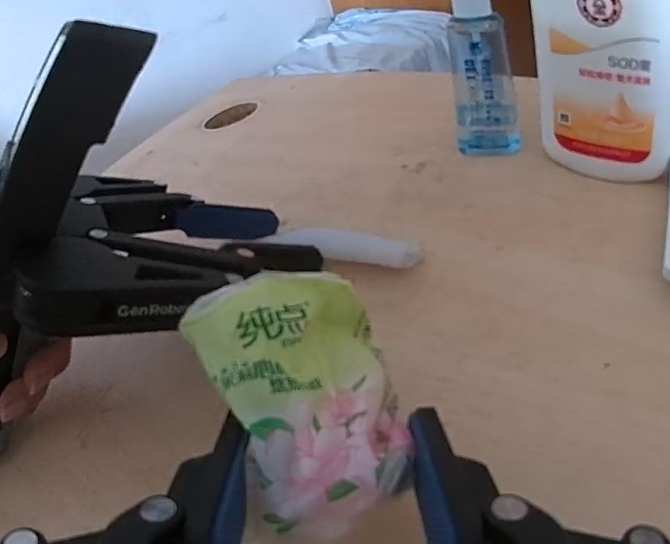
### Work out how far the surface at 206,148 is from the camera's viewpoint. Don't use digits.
forty-one centimetres

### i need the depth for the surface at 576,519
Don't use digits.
twelve centimetres

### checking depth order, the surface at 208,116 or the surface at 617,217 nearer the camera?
the surface at 617,217

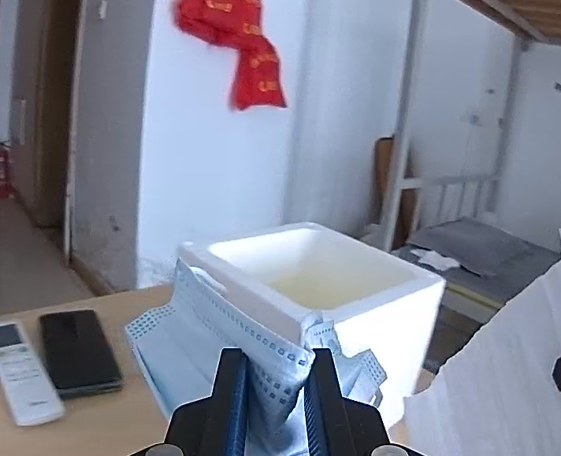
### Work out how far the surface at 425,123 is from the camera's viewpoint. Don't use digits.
two hundred sixty-one centimetres

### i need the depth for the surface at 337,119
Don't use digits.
two hundred thirty-two centimetres

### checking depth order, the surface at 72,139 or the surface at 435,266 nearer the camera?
the surface at 435,266

